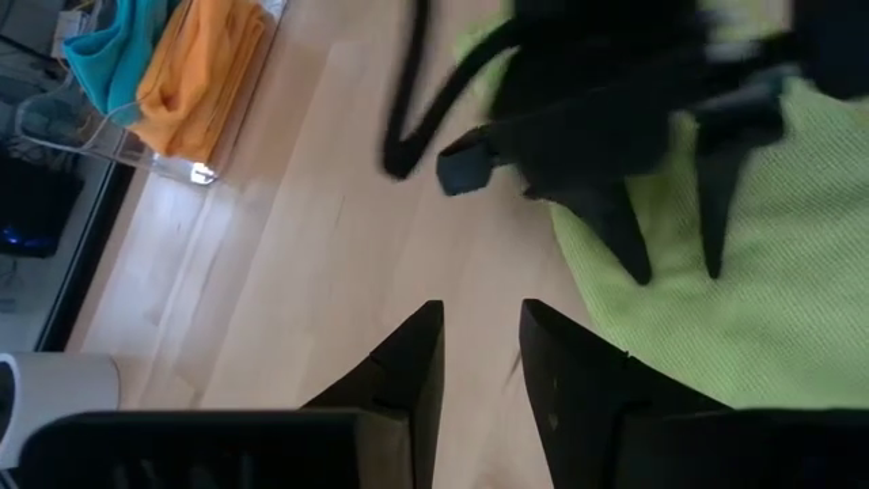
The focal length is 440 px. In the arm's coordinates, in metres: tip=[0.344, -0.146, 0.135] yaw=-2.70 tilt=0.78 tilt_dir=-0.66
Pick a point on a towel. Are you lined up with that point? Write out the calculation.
Towel: pixel (801, 272)
Going straight down, the gripper lands at: (569, 363)
Gap right in the picture ≈ 0.107 m
Gap up in the picture ≈ 0.035 m
Picture right, in the arm's axes = (cos(yaw), sin(yaw)) = (cos(-2.70), sin(-2.70)) = (-0.904, -0.427)
Picture up, in the arm's axes = (-sin(yaw), cos(yaw)) = (0.427, -0.904)
Move = gap right × picture right + gap up × picture up = 0.107 × (-0.904, -0.427) + 0.035 × (0.427, -0.904) = (-0.082, -0.077) m
Target = tip + move = (0.344, -0.146) + (-0.082, -0.077) = (0.262, -0.223) m
Length of the move = √((-0.082)² + (-0.077)²) = 0.112 m
Lined up (within 0.02 m)? 0.112 ≥ 0.02, so no
